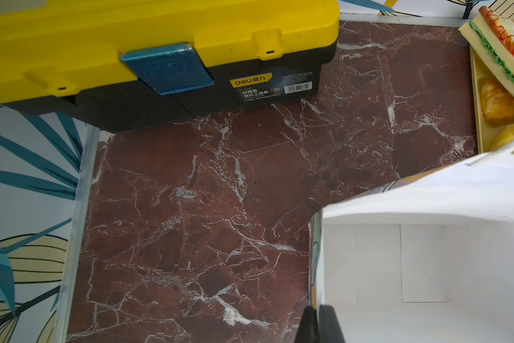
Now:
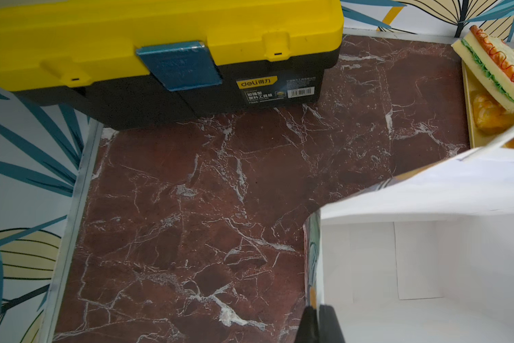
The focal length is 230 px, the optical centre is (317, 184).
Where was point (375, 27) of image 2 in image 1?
[377, 11]
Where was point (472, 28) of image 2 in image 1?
[482, 10]
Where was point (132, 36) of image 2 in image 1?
[115, 41]
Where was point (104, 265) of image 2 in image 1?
[109, 268]
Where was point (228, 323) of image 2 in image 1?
[232, 323]
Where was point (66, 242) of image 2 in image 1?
[73, 246]
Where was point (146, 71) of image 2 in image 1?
[134, 77]
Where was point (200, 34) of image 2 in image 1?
[186, 35]
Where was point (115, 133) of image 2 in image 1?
[111, 136]
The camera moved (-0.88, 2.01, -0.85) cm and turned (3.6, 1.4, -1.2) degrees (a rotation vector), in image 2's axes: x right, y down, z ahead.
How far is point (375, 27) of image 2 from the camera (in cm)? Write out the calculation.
Match in image 1: (377, 11)
Lens distortion: small, but non-square pixels can throw off triangulation
Estimated depth ≈ 45.2 cm
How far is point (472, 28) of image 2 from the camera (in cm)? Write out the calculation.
Match in image 1: (482, 10)
Lens distortion: small, but non-square pixels can throw off triangulation
Estimated depth ≈ 38.7 cm
